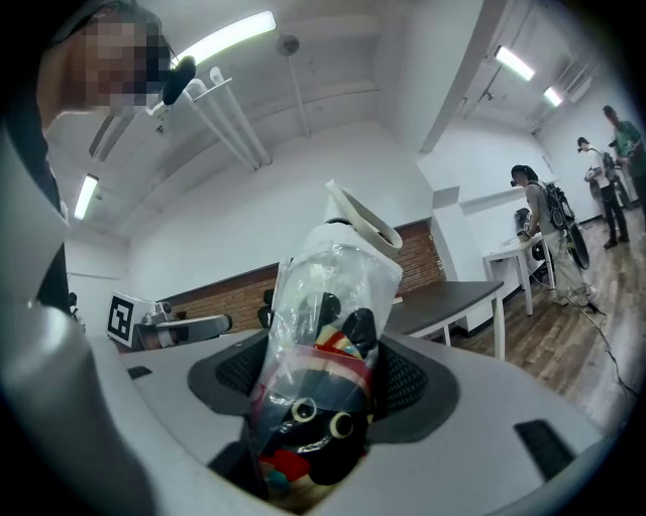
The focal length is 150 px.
Q1. Work out how far the surface at (336, 126) is from the camera's viewpoint.
[A] 1.84m [B] 3.62m [C] 2.58m [D] 1.31m
A1. A

Q2. What's the distance from my viewpoint to the surface at (191, 179)?
[A] 16.84m [B] 8.12m [C] 1.89m [D] 3.92m
A2. C

Q3. Is the surface at (225, 132) nearer the camera than the surface at (405, 143), or is it the reverse?
[A] the surface at (405, 143) [B] the surface at (225, 132)
A3. B

Q4. distance from the surface at (191, 179) to the surface at (336, 126)?
[A] 1.17m [B] 0.56m [C] 2.45m
A4. C

Q5. Along the viewing direction, how far away is the surface at (321, 196)?
[A] 1.17m [B] 1.68m
A5. B

Q6. Depth to the surface at (396, 156), please.
[A] 2.91m [B] 1.63m [C] 9.25m [D] 5.19m
A6. B

Q7. Measure the surface at (321, 196) to the surface at (405, 143), straight line.
[A] 0.58m [B] 0.87m [C] 1.30m [D] 1.93m
A7. C

